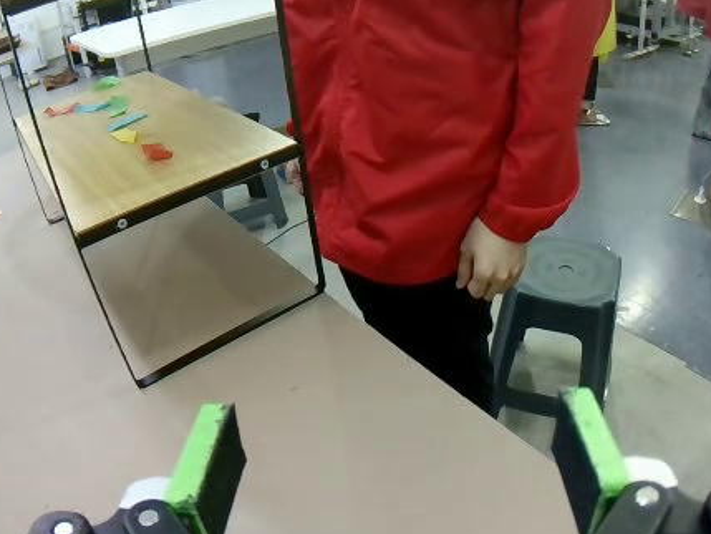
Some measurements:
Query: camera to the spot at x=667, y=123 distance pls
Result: From where the picture was taken, the spot at x=667, y=123 is about 2.90 m away.
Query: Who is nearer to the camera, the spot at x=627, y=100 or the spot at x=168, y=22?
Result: Measured from the camera, the closer of the spot at x=627, y=100 and the spot at x=168, y=22 is the spot at x=168, y=22.
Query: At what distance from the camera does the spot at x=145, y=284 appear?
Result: The distance from the camera to the spot at x=145, y=284 is 0.64 m.
